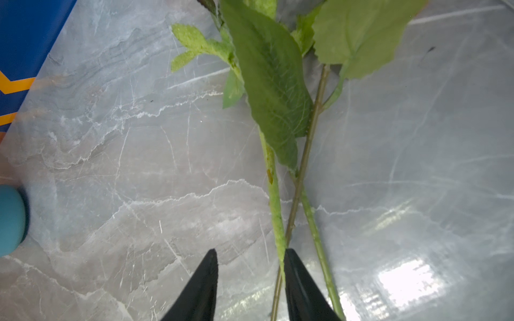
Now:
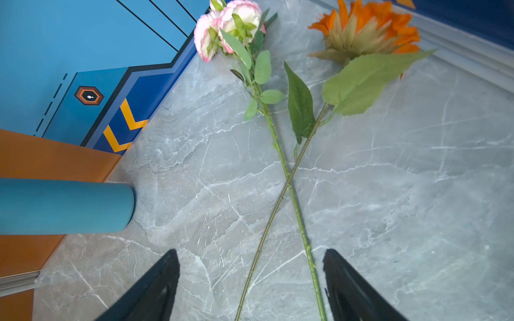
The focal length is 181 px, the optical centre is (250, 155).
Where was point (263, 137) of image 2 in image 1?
[210, 134]
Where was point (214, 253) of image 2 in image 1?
[143, 303]
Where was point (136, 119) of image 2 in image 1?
[11, 78]
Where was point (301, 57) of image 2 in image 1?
out of view
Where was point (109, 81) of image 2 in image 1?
out of view
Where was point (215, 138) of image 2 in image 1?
[135, 127]
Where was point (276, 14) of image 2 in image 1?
out of view
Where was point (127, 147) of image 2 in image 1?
[10, 120]
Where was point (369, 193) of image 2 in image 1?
[377, 255]
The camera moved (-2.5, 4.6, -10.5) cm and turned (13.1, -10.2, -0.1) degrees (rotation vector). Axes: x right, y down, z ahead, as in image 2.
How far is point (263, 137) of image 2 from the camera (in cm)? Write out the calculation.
Same point in image 1: (210, 134)
Lens distortion: small
With the camera's turn undone = (210, 134) rotated by (-13.1, 10.2, 0.1) degrees = (243, 176)
Disparity in y = 176 - 137 = 39 px
Pixels from centre = 176 - 155 = 21 px
Depth = (focal length * move down - pixels from centre * move ahead) / disparity = (181 * 4.6 - 21 * (-10.5)) / 39 = (832.6 - (-220.5)) / 39 = 1053.1 / 39 = 27.0 cm
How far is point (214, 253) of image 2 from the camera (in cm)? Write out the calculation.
Same point in image 1: (143, 303)
Lens distortion: small, but non-square pixels can throw off triangulation
Estimated depth: about 27.0 cm
